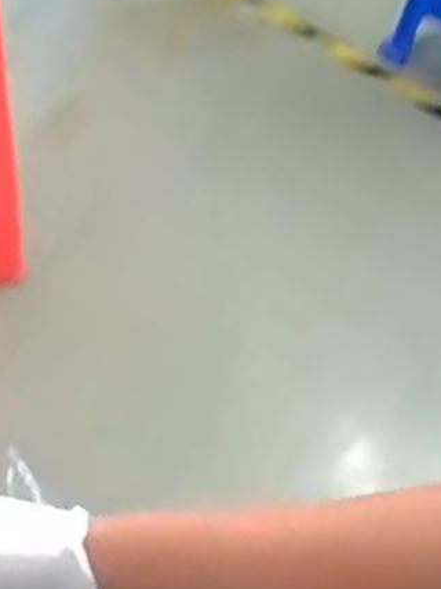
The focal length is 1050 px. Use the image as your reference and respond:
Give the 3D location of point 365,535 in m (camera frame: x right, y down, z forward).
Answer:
(0.057, 0.095, 0.414)

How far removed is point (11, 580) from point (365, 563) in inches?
5.57

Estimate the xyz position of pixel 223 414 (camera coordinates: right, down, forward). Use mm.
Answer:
(4, 138, 1200)

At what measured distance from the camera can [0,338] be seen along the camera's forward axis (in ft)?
3.98

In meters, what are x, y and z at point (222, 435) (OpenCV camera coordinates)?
(0.002, 0.163, 1.210)

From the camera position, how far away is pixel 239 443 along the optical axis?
3.964 ft

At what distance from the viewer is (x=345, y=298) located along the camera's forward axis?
124.5 centimetres

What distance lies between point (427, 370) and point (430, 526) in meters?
0.90

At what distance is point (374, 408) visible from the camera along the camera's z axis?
4.066 feet

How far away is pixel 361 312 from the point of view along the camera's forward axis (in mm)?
1262

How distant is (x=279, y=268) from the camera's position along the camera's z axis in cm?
132.7

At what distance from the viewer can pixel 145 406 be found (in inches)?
47.60

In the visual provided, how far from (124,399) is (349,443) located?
10.53 inches

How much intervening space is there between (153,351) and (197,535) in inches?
30.46

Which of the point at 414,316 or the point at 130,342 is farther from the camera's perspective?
the point at 414,316

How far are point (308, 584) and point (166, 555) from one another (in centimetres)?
5.8

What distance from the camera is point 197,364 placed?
1.18m

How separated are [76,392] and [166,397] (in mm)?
109

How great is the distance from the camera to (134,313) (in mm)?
1183

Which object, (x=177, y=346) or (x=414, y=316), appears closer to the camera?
(x=177, y=346)
